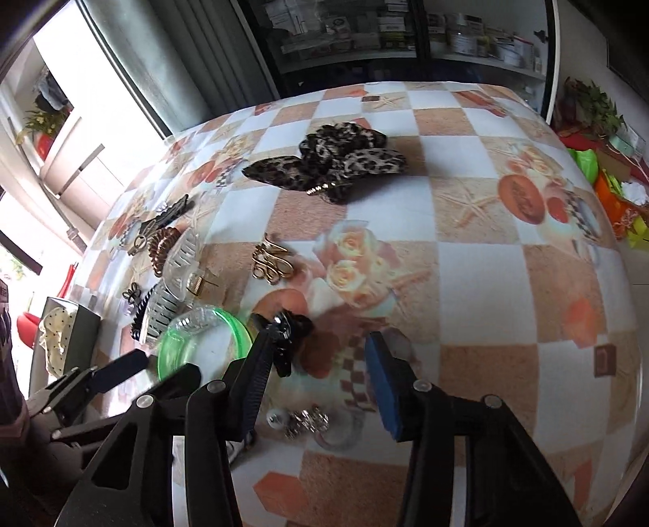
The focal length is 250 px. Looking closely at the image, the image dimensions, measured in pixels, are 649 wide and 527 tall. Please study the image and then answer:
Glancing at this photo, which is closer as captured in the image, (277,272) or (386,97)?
(277,272)

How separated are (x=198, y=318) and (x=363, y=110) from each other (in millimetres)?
291

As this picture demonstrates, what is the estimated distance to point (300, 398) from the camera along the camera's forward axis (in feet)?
0.408

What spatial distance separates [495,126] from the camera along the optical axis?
0.585ft

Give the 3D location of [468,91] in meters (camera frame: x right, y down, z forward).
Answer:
(0.210, -0.259, 0.228)

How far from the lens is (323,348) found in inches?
5.32

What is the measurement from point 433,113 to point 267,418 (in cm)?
32.2

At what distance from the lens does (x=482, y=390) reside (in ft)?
0.319

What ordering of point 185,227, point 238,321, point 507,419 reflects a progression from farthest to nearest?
1. point 185,227
2. point 238,321
3. point 507,419

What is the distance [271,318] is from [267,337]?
42 millimetres

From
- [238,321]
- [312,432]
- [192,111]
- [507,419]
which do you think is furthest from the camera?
[192,111]

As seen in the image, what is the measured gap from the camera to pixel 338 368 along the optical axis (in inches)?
5.00

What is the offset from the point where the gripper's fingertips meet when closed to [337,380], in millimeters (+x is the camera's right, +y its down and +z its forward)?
(9, 18, -5)

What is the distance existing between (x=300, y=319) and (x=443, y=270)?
0.089 metres

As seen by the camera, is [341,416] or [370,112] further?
[370,112]

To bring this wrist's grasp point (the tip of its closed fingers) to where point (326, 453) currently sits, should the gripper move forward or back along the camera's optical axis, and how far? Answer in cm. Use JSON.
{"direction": "back", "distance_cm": 2.4}

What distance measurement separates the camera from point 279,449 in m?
0.112

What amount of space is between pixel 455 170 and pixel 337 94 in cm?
24.7

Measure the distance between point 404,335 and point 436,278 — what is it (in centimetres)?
3.9

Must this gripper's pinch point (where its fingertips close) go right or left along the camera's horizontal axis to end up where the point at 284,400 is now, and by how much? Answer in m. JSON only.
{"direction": "left", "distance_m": 0.020}

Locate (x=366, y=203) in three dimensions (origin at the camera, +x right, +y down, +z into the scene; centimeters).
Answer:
(3.5, -5.4, 17.6)

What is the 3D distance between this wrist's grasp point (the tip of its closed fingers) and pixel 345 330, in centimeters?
1.7

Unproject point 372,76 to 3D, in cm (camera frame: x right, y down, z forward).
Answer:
(16.6, -61.7, 56.8)

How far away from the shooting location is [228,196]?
231 mm

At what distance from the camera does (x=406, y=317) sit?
0.425ft

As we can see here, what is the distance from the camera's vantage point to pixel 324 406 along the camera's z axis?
0.119 metres

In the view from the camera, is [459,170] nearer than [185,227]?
Yes
